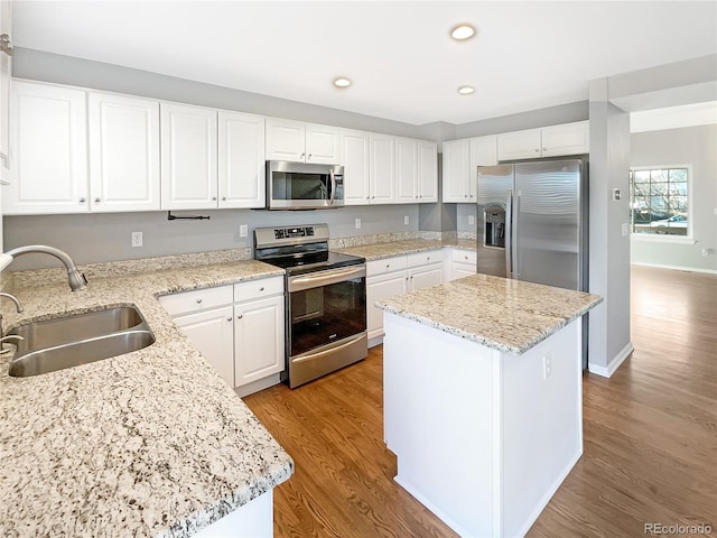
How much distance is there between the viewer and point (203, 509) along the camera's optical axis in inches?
26.5

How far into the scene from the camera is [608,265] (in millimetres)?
3289

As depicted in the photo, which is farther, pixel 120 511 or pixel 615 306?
pixel 615 306

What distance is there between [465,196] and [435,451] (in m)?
3.37

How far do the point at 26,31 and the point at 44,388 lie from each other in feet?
7.38

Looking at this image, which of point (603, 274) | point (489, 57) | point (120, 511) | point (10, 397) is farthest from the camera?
point (603, 274)

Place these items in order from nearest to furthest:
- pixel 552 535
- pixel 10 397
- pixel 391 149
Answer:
pixel 10 397
pixel 552 535
pixel 391 149

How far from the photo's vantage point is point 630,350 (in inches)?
147

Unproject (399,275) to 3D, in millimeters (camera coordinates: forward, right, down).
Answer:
(4000, 411, 62)

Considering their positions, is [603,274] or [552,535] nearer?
[552,535]

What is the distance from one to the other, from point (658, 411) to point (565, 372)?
1.31 metres

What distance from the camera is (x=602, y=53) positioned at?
2.67m

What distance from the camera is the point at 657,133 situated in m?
7.76

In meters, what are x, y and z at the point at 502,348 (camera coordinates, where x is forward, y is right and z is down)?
(1.47, 0.53, 0.29)

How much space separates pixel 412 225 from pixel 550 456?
3451 millimetres

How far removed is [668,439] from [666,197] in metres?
7.35

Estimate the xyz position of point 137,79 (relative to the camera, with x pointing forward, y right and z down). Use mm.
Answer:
(2850, -1584, -1360)

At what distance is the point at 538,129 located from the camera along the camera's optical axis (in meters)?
3.95

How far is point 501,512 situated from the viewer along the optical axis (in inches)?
63.5

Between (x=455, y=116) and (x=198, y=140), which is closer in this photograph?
(x=198, y=140)

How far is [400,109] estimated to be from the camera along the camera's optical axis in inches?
162

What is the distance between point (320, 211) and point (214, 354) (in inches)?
72.7

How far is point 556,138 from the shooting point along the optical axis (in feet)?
12.6
